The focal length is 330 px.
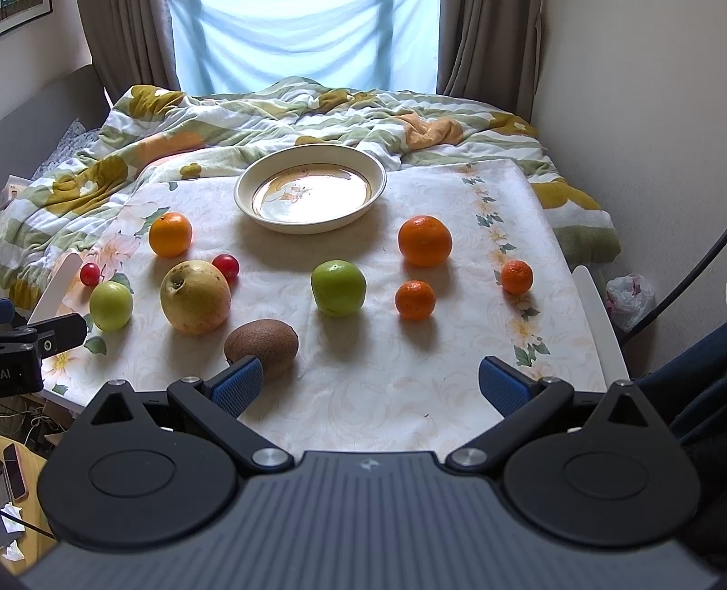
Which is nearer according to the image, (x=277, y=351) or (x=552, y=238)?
(x=277, y=351)

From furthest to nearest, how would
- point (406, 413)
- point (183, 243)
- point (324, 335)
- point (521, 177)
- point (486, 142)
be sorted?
point (486, 142) → point (521, 177) → point (183, 243) → point (324, 335) → point (406, 413)

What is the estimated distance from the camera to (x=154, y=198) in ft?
1.517

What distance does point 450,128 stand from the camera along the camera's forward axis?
3.150 ft

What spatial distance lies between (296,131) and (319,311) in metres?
0.730

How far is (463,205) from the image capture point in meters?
0.438

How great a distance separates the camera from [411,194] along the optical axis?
0.454m

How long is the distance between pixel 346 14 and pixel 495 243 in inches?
56.52

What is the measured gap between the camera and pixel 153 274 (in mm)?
353

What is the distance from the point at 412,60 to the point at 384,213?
4.488 ft

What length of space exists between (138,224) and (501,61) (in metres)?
1.493

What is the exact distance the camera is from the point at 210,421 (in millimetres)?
67

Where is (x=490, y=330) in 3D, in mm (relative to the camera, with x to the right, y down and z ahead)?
(118, 49, 309)

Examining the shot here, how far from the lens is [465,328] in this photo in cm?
31.1

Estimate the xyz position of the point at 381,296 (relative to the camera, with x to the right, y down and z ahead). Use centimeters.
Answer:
(1.4, 1.7, 33.7)

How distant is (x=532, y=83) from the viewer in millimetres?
1164

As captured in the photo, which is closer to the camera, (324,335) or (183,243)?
(324,335)
